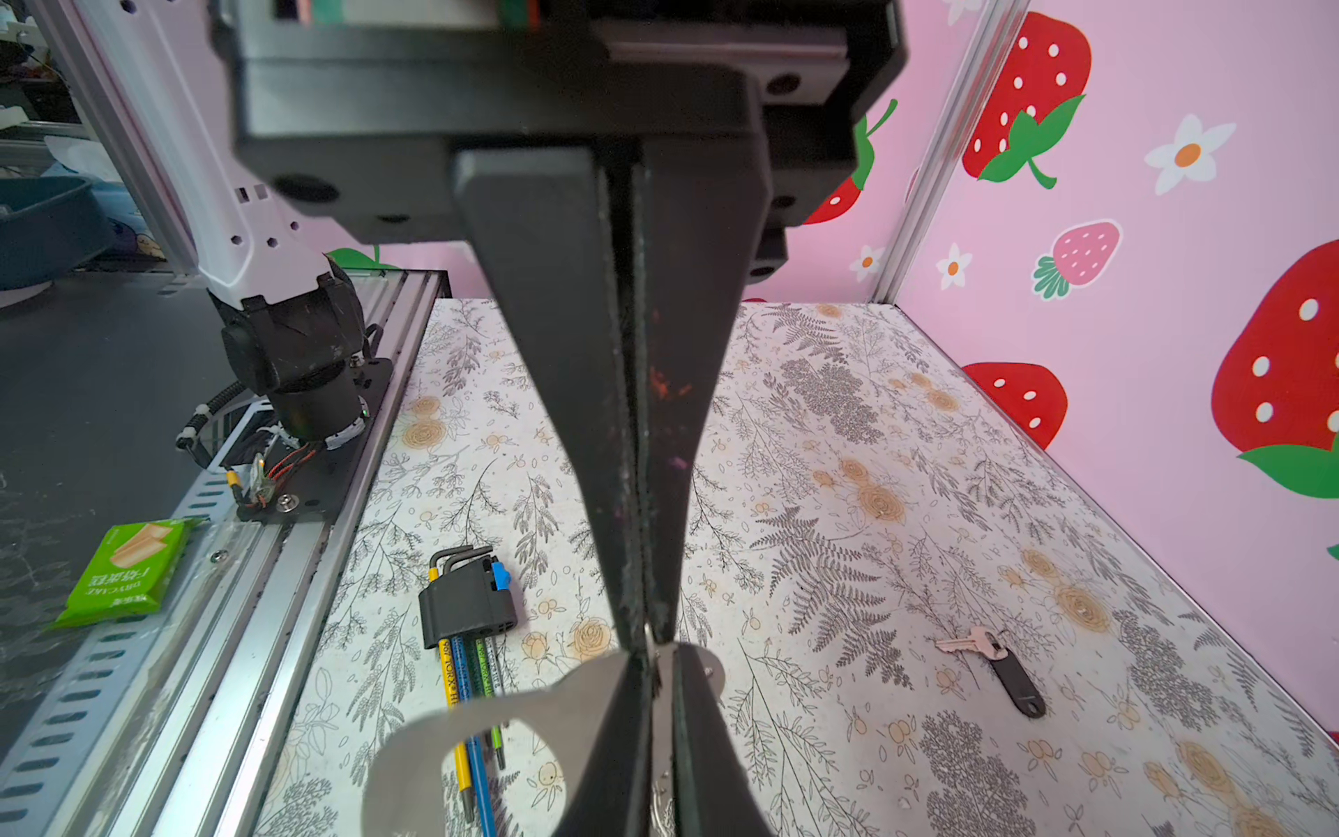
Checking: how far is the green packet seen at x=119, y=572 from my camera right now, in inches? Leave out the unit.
12.4
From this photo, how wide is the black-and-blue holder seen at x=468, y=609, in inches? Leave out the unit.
2.4
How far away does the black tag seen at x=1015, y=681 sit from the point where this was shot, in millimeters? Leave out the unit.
345
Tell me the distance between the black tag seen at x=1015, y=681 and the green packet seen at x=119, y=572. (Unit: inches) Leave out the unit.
25.0
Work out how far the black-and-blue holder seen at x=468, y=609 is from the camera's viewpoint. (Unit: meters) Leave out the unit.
0.319
